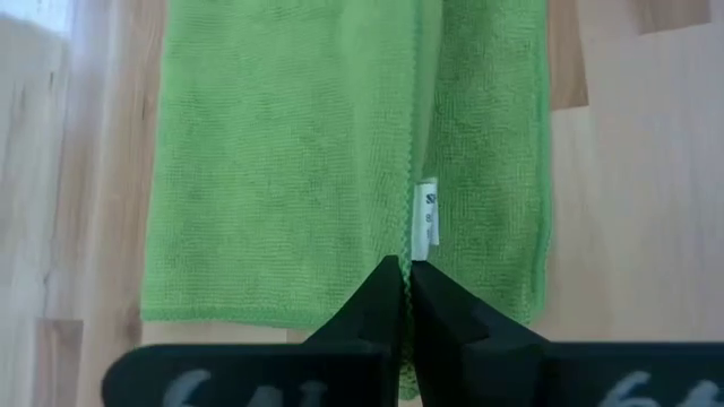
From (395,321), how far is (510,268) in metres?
0.091

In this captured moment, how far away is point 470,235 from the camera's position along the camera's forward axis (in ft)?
0.481

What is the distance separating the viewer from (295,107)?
0.175 metres

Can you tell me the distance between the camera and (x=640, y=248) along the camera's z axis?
13.5 cm

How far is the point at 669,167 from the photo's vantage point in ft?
0.449

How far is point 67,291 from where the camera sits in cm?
21.2

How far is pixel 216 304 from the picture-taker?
0.558 ft

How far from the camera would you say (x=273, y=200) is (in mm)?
170

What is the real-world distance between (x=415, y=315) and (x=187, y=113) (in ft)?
0.539

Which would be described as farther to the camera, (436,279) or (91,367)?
(91,367)

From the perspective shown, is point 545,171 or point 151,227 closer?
point 545,171

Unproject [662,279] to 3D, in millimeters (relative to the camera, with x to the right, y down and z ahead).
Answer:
(108, 26, 132)

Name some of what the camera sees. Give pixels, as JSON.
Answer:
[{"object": "white care tag", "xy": [427, 221]}]

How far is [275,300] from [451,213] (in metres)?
0.086

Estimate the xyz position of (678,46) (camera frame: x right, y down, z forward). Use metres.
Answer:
(0.123, -0.063, 0.142)

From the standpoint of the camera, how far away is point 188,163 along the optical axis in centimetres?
18.4

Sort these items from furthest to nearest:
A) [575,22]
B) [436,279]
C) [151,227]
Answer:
[151,227] → [575,22] → [436,279]

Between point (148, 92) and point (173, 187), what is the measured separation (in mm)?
77
